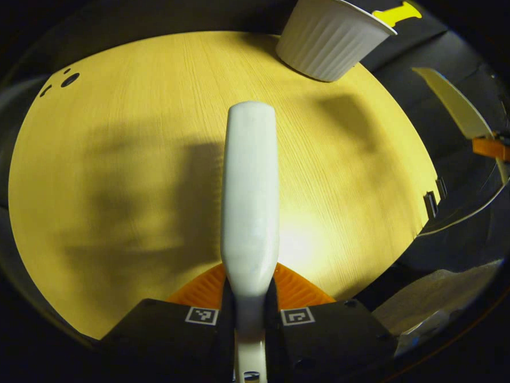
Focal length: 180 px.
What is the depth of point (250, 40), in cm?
32.7
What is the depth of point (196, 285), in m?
0.096
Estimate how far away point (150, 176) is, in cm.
19.1
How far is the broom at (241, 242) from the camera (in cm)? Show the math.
Real size ≈ 3.3 cm
Edges: (220, 242), (279, 242)
Apparent size = 279 - 220 = 59 px
Distance from the camera = focal length × real size / apparent size = 180 × 3.3 / 59 = 10.1 cm
